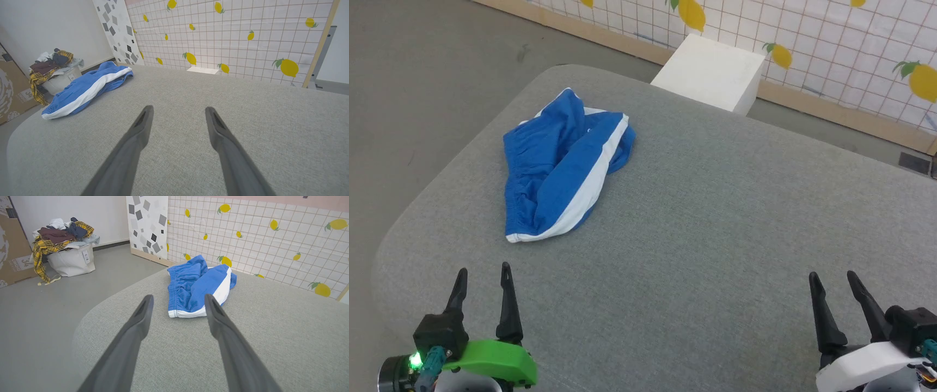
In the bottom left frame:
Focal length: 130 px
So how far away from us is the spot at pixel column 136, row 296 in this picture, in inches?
14.1 inches

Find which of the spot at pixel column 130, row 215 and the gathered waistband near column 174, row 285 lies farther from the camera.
The spot at pixel column 130, row 215

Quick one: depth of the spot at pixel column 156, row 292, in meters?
0.373 meters

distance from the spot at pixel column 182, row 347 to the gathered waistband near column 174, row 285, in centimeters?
14.9 centimeters

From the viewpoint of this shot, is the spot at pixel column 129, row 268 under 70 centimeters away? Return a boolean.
False

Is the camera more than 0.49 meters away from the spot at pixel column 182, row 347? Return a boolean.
False

